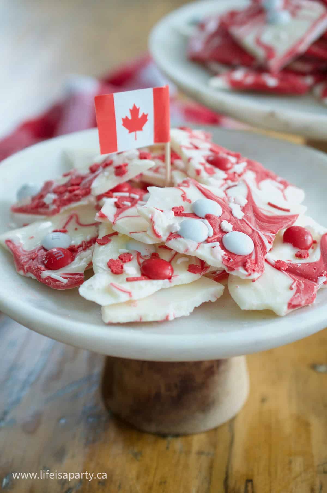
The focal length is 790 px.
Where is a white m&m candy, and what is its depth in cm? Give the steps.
Location: (238, 243)
Endpoints: (222, 237), (253, 248)
Size in the image = sqrt((253 - 222)^2 + (248 - 237)^2) = 33 px
Real size: about 1.3 cm
Depth = focal length * real size / size in the image = 790 * 1.3 / 33 = 31.1 cm
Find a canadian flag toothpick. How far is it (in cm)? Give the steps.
Location: (134, 120)
Endpoints: (96, 119), (169, 121)
Size in the image = sqrt((169 - 96)^2 + (121 - 119)^2) = 73 px
Real size: about 3.1 cm
Depth = focal length * real size / size in the image = 790 * 3.1 / 73 = 33.5 cm
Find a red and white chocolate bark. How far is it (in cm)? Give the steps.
Location: (219, 223)
Endpoints: (139, 212), (293, 223)
Size in the image = sqrt((293 - 139)^2 + (223 - 212)^2) = 154 px
Real size: about 6.3 cm
Depth = focal length * real size / size in the image = 790 * 6.3 / 154 = 32.3 cm
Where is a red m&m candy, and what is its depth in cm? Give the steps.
Location: (157, 268)
Endpoints: (141, 266), (173, 271)
Size in the image = sqrt((173 - 141)^2 + (271 - 266)^2) = 32 px
Real size: about 1.3 cm
Depth = focal length * real size / size in the image = 790 * 1.3 / 32 = 32.1 cm
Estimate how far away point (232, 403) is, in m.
0.40
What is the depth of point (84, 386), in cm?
41.4
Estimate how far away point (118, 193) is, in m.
0.34
